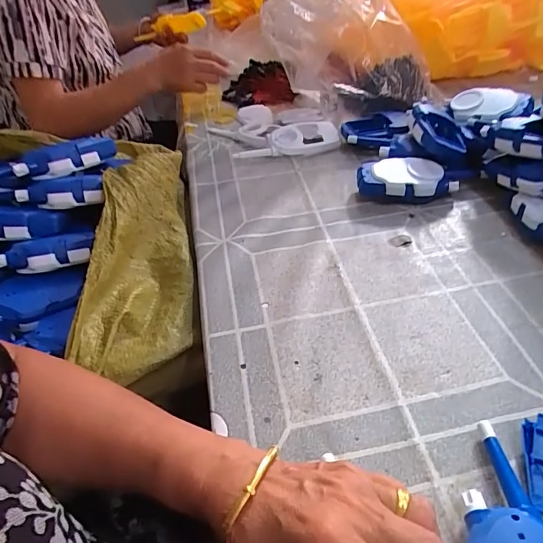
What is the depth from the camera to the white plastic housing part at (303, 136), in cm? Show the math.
Edge pixels: (268, 142), (338, 134)
Physical span across the view ≈ 9.9 cm
Span in the image = √((338 − 268)² + (142 − 134)²) = 70 px
Focal length ≈ 430 px
Depth = focal length × physical span ÷ span in the image = 430 × 9.9 ÷ 70 = 60.8 cm
